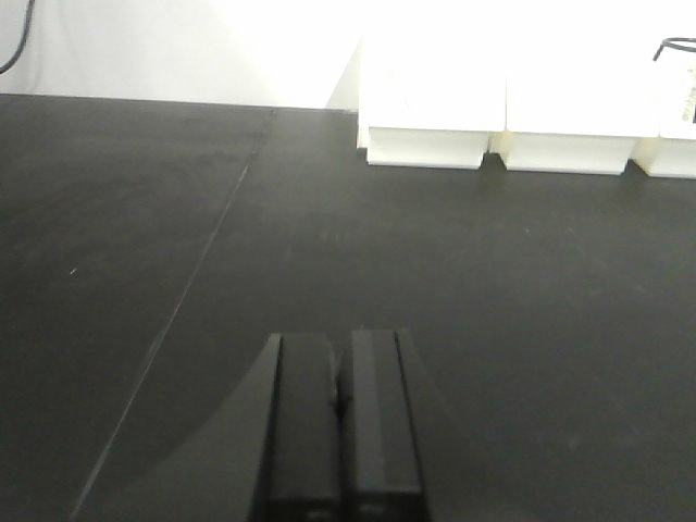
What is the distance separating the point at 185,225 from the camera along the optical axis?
1.588 ft

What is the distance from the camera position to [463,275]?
1.399ft

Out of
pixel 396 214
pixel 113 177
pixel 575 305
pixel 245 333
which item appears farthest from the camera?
pixel 113 177

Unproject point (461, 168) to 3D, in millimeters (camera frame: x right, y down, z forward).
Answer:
(139, -78, 607)

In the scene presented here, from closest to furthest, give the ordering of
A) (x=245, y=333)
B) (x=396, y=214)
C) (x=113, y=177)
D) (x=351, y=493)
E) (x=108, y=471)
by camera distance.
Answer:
(x=351, y=493) → (x=108, y=471) → (x=245, y=333) → (x=396, y=214) → (x=113, y=177)

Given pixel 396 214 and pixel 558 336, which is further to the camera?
pixel 396 214

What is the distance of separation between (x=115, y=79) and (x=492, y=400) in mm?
714

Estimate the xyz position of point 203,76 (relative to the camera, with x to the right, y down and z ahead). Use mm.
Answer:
(-196, -235, 788)

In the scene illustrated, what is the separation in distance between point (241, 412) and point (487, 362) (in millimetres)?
286

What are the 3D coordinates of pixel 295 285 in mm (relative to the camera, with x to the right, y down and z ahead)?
(-32, 37, 409)

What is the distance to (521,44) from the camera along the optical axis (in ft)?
2.40

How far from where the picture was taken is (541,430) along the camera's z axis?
300 millimetres

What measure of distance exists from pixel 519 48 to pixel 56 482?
0.71m

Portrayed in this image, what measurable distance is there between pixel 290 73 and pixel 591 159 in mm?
419

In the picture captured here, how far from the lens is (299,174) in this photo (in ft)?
1.92

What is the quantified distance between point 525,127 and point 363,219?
0.679 feet

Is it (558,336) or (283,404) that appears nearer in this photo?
(283,404)

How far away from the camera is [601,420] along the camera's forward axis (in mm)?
308

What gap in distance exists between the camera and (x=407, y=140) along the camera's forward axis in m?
0.59

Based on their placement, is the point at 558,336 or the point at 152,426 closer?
the point at 152,426

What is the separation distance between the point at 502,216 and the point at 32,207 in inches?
17.35

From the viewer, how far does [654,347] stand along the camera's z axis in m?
0.36

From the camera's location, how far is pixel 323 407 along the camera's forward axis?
8.9cm
